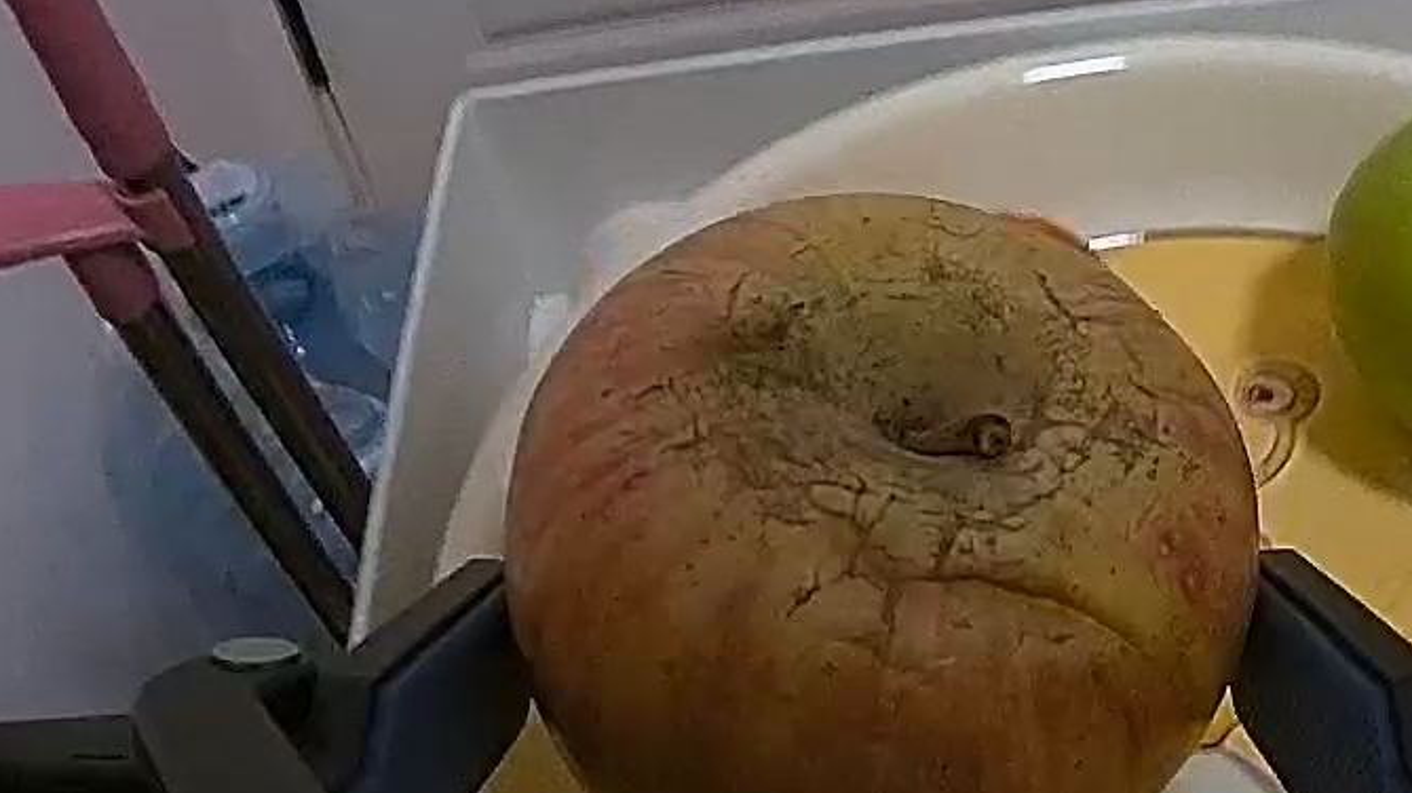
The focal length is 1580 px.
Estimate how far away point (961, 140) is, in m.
0.245
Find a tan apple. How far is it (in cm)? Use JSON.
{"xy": [876, 503], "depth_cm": 12.1}
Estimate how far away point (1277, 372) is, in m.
0.234
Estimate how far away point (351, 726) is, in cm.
10.5
